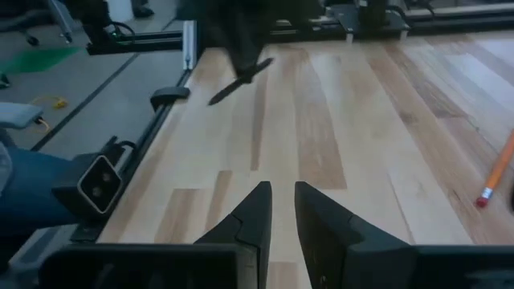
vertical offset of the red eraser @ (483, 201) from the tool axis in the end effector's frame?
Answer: Shift 0.069 metres down.
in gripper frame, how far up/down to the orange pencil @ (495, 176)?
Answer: It's 0.058 metres down in the gripper's frame.
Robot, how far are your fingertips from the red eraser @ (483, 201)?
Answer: I'd put it at 0.223 metres.
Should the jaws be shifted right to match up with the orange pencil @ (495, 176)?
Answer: Yes
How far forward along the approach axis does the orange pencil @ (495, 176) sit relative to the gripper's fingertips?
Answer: About 0.127 metres.
